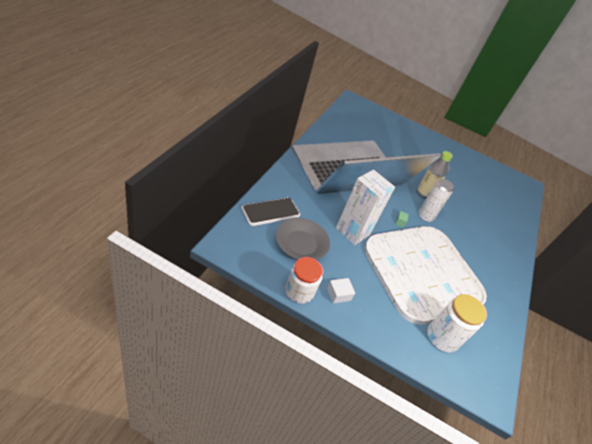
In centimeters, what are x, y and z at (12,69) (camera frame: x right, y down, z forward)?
(-151.7, -81.6, 242.6)

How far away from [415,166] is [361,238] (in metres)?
0.280

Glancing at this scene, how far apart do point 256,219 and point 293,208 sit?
11.9cm

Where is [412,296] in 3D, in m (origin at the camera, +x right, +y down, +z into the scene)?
(0.297, 0.190, 1.147)

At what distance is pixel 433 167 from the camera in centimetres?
135.3

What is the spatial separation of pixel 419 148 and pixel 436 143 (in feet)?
0.299

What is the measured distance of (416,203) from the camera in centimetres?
140.5

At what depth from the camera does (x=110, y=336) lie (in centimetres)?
157.4

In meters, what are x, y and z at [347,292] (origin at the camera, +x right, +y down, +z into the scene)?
(0.123, 0.168, 1.070)

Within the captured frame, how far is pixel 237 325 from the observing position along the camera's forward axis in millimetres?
718

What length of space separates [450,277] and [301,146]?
1.994 feet

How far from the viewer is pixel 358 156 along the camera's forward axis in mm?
1481

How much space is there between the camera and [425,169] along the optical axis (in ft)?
5.046

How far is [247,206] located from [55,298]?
0.891 meters

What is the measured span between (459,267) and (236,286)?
0.912 meters

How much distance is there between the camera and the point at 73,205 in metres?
1.914

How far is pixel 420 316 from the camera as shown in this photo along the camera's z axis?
110.9 centimetres

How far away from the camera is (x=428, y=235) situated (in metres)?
1.315

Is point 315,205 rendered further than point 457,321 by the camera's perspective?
Yes
